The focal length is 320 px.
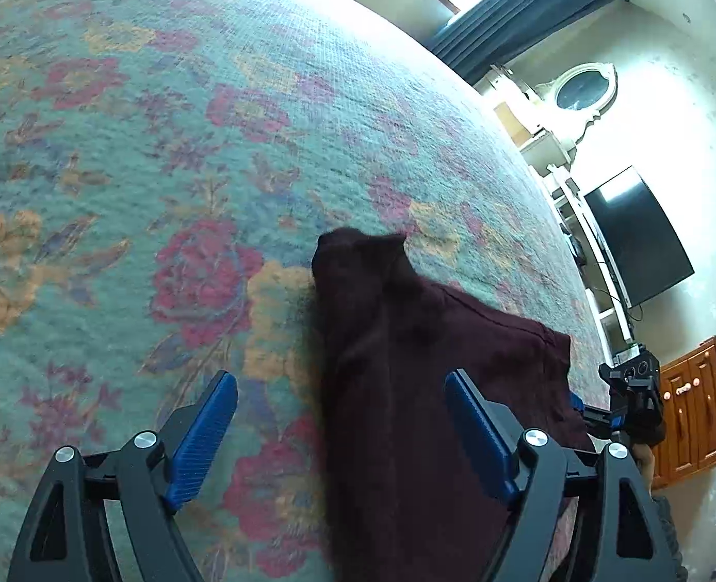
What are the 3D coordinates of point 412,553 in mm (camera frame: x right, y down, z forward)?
(31, 135, 120)

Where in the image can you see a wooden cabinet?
(695, 410)

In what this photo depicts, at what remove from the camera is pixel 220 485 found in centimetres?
10.3

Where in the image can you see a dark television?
[638, 240]

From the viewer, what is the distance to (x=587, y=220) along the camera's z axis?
1.716 m

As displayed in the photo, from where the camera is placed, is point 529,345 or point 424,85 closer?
point 529,345

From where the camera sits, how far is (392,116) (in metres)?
0.376

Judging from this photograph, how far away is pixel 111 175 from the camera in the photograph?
4.83 inches

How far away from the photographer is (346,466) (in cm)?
12.3

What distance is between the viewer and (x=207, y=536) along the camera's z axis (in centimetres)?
8.8

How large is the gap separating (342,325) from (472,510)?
0.146 metres

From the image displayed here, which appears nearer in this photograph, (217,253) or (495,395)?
(217,253)

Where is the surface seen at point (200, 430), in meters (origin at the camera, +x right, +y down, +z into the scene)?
(-0.045, 0.041, 0.078)

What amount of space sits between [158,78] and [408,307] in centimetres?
24.9

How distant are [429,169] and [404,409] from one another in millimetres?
310

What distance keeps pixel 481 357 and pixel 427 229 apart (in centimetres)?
13.3

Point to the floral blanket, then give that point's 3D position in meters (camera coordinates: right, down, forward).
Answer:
(131, 178), at (-0.120, -0.061, 0.130)

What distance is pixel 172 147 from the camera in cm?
15.4

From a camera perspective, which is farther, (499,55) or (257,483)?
(499,55)

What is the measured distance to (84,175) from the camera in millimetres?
111
